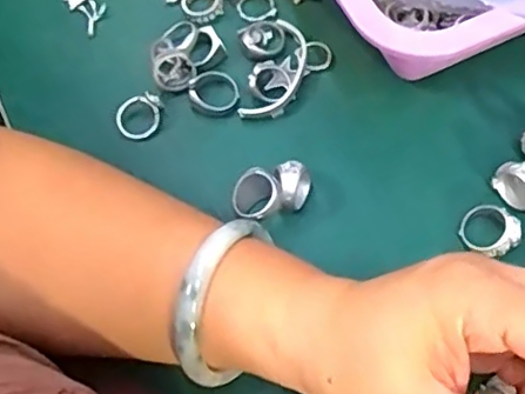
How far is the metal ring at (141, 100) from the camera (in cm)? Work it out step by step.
Endpoints: (145, 92), (145, 140)
Actual span ≈ 2.6 cm
Span in pixels = 140 - 92 = 48 px
Focal length ≈ 660 px
Distance from the camera = focal length * actual span / span in pixels = 660 * 2.6 / 48 = 35.8 cm
